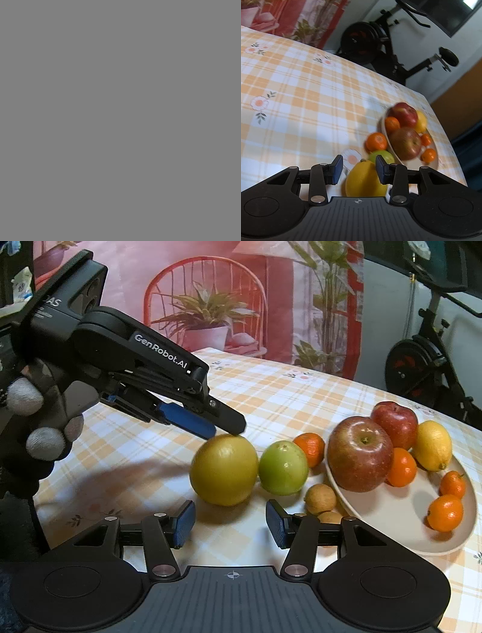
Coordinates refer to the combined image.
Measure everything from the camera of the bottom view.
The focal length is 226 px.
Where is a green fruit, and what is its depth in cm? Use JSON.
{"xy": [282, 468], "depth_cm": 18.0}
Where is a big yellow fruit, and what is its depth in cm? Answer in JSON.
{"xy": [223, 469], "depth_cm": 16.5}
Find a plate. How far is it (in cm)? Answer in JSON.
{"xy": [391, 513], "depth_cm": 16.4}
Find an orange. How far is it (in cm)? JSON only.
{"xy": [309, 449], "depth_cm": 20.8}
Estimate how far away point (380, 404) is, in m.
0.211
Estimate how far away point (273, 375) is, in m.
0.431
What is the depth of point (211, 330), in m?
0.644
